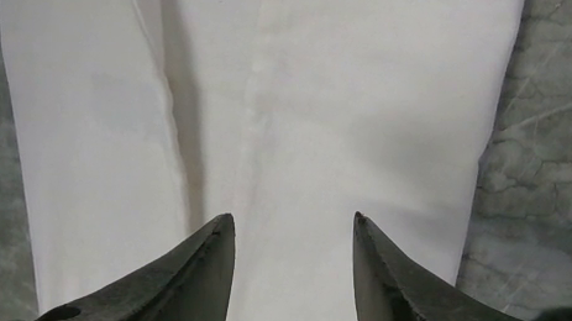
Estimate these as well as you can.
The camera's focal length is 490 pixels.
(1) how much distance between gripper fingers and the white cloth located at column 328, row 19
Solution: I'd put it at 8.7 cm.
